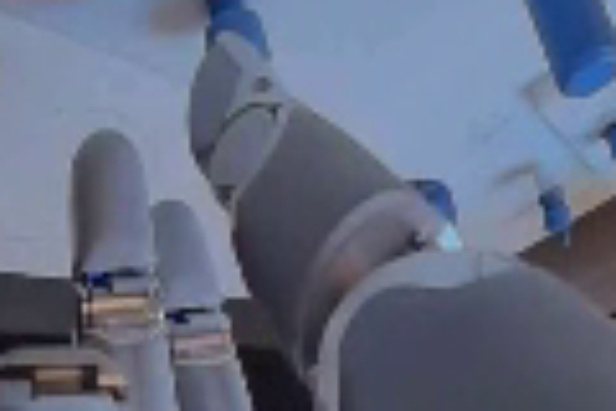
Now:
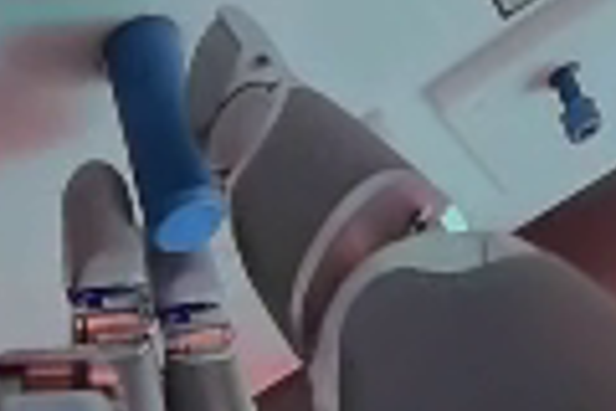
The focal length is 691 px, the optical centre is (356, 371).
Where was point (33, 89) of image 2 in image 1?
out of view
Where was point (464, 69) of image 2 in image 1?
out of view
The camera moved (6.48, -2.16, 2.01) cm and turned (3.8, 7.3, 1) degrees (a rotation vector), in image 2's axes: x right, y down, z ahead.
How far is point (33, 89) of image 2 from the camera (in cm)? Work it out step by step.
In image 1: out of view, so can't triangulate
Estimated depth: about 14.3 cm
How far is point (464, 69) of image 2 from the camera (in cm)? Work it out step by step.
In image 1: out of view, so can't triangulate
Estimated depth: about 20.7 cm
